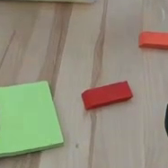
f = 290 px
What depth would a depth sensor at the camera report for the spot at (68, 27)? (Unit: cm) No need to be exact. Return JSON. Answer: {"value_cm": 37}
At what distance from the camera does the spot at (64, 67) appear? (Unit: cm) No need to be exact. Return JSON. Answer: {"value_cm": 34}
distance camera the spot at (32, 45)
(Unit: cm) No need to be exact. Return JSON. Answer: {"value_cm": 36}
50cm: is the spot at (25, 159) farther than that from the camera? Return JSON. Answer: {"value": false}
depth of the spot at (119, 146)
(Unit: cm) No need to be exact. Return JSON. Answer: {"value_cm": 28}
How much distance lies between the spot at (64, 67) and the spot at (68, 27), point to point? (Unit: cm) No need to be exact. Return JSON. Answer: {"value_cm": 7}
